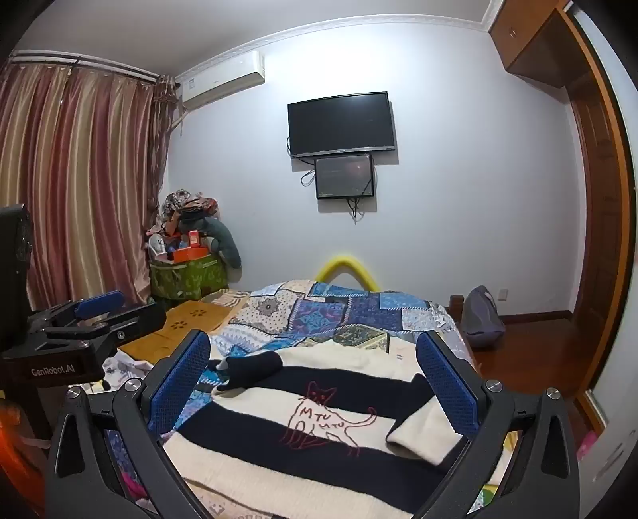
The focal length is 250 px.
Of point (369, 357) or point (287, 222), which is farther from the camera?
point (287, 222)

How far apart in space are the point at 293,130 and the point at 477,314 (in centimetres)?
178.8

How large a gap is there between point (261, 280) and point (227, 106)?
5.173 feet

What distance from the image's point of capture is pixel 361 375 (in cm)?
46.7

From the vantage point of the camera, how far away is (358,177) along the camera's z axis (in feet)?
5.053

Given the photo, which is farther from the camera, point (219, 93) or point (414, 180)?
point (219, 93)

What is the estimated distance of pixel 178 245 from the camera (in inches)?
70.31

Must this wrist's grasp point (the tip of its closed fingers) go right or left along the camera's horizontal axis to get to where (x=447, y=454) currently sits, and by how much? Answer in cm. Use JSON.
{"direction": "right", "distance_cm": 18.7}

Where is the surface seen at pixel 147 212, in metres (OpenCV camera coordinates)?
(-1.508, -0.479, 1.869)

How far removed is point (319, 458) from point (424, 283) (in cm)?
161.0

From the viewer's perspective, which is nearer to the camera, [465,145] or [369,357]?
[369,357]

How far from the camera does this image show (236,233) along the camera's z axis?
198.8 cm

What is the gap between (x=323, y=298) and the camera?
1.022 m

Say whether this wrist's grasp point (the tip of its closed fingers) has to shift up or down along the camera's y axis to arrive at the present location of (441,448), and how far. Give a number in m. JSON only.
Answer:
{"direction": "down", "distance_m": 0.221}

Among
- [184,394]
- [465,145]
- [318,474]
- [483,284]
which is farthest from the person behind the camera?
[483,284]

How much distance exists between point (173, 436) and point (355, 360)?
1.297 feet

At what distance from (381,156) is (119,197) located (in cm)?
205.8

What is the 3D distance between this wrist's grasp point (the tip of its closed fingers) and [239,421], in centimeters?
31.8

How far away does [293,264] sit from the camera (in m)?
1.901

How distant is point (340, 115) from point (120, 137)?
6.028 ft

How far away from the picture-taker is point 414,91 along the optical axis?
1326 millimetres

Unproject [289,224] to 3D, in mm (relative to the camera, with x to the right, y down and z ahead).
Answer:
(-166, -302, 1839)

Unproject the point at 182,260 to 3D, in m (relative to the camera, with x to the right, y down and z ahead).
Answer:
(-0.962, -0.035, 1.652)

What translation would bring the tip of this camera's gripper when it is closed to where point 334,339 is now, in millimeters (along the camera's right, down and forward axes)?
(62, 168, 527)

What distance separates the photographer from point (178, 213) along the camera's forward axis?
1.814 meters

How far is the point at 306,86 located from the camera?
5.039 ft

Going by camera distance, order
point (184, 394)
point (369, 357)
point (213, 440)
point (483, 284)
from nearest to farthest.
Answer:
point (184, 394) < point (213, 440) < point (369, 357) < point (483, 284)
